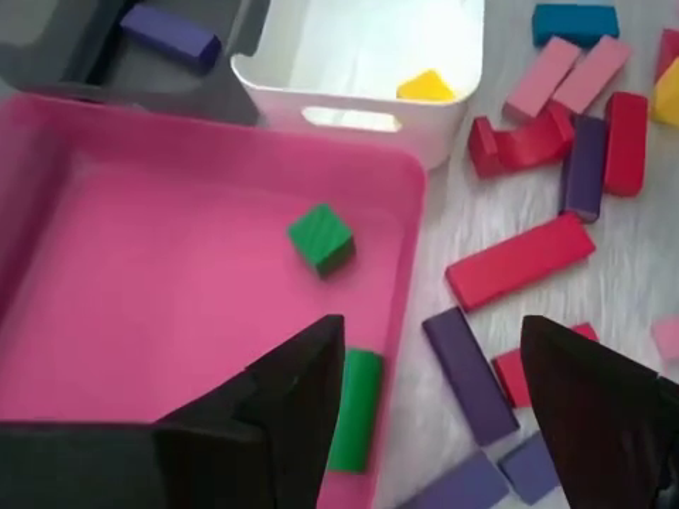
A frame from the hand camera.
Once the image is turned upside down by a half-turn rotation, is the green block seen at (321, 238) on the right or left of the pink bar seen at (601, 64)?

right

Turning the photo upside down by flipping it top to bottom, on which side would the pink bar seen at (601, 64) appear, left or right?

right

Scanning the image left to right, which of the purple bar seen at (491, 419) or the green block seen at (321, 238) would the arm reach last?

the purple bar

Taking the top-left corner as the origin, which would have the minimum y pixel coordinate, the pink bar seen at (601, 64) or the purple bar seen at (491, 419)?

the pink bar

